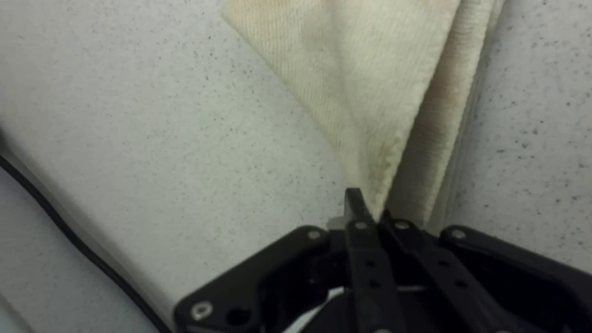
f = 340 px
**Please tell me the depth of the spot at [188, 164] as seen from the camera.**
29.3 cm

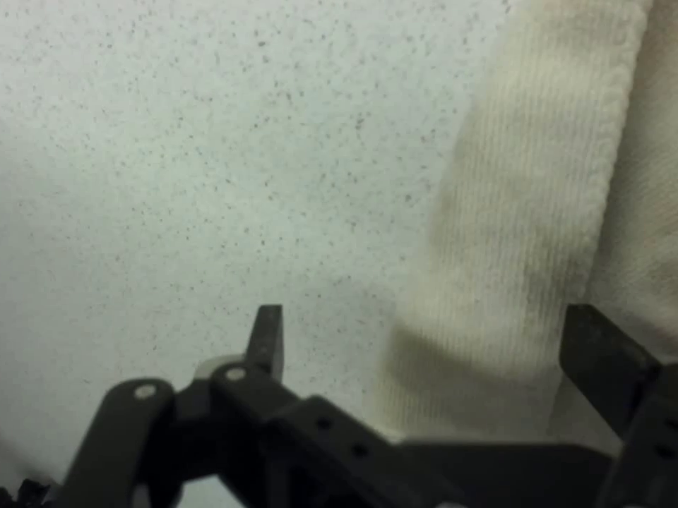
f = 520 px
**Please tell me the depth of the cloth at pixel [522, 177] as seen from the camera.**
16.2 cm

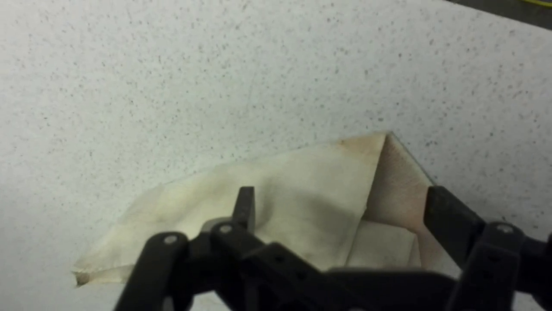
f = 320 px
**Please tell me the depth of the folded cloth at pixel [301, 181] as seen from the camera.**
21.0 cm

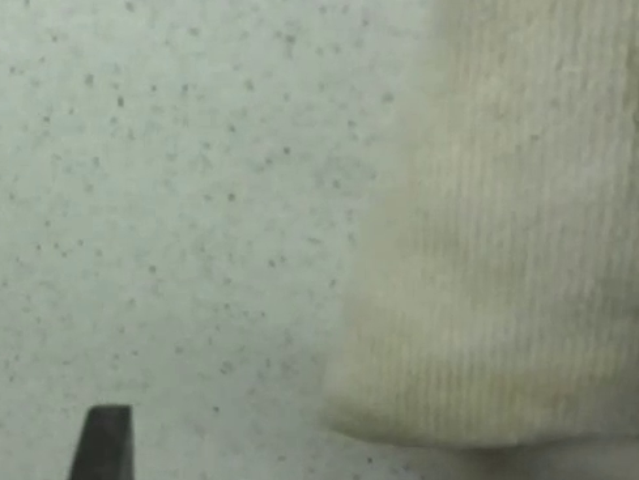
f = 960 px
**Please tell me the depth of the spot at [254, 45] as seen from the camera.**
21.4 cm

